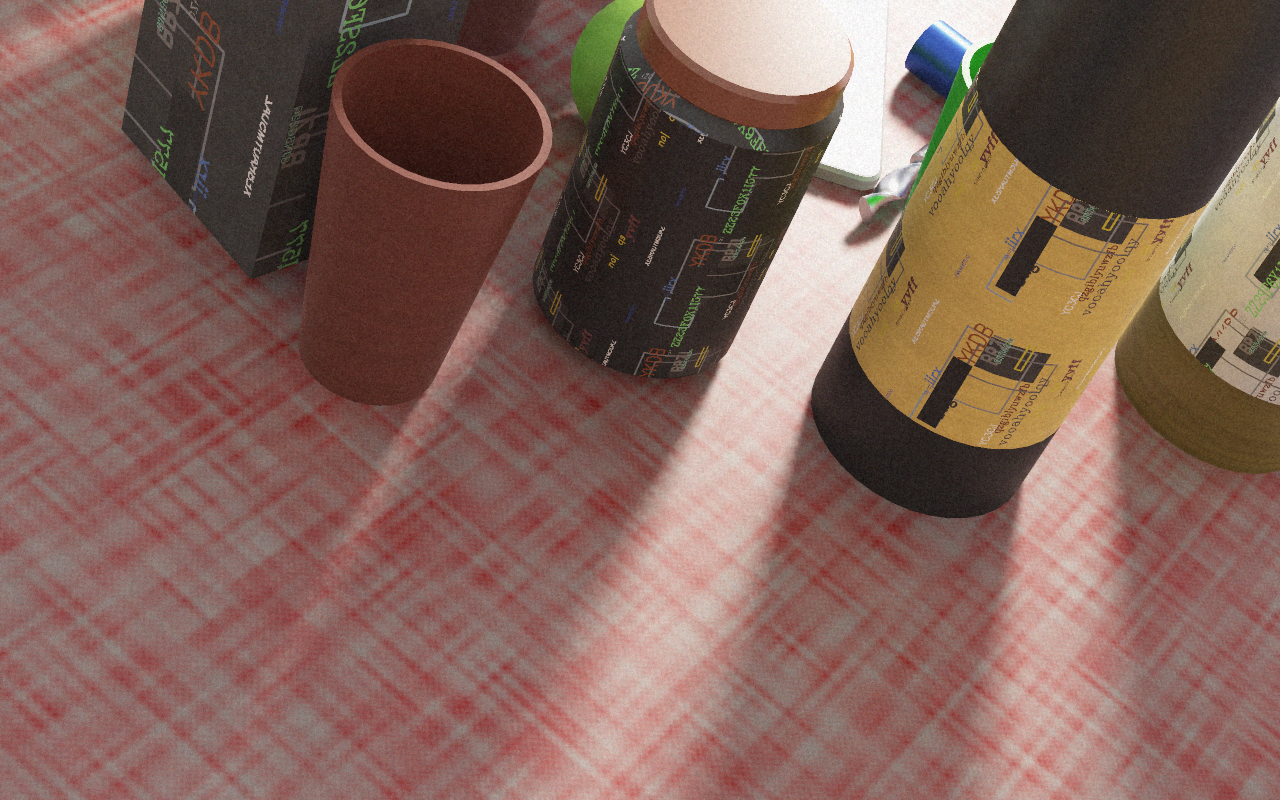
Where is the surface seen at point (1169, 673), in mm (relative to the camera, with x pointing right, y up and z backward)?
(191, -99, -783)

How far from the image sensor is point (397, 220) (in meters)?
0.679

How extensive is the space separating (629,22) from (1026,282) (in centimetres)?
16.1

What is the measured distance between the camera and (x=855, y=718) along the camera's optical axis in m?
0.724

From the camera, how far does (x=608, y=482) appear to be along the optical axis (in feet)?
2.499

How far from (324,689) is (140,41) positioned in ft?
0.837

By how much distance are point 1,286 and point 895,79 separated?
16.77 inches

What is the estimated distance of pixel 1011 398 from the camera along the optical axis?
0.754 metres

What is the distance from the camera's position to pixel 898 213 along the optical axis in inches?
36.04

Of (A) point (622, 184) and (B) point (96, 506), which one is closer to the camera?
(B) point (96, 506)

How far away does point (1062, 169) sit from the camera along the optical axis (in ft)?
2.252

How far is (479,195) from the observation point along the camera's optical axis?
672 millimetres

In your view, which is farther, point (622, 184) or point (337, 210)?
point (622, 184)

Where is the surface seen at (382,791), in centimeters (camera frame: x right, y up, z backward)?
(-7.7, -11.7, -65.0)

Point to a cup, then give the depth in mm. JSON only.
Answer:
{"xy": [408, 226], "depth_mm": 680}

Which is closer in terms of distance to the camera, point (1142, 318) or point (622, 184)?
point (622, 184)

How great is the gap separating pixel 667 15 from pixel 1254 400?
0.951 ft

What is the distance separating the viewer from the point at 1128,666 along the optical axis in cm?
77.9
